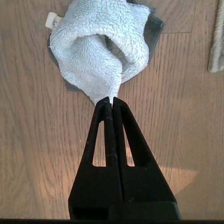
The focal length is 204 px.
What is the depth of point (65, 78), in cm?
27.0
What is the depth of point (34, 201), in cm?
37.5
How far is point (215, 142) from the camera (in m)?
0.33
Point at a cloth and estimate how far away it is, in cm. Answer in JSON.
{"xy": [96, 46], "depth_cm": 20.2}
